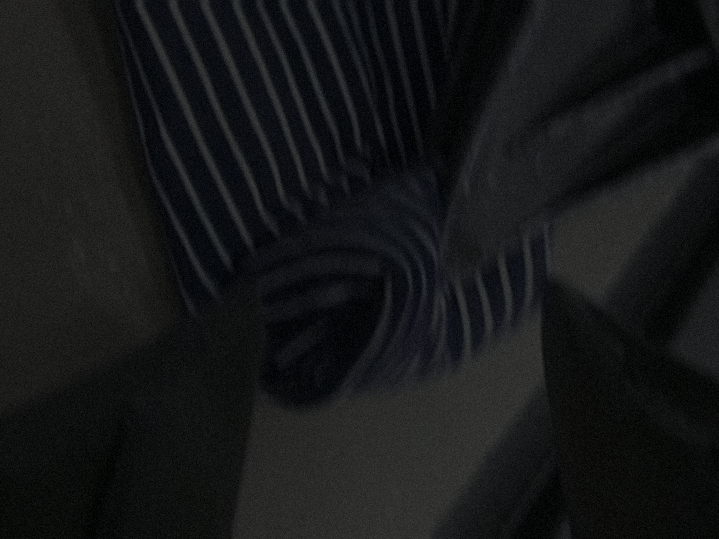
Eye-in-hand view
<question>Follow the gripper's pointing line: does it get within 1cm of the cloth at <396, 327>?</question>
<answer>Nope.</answer>
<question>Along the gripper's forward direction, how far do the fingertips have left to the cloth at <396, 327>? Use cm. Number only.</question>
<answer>0.7</answer>
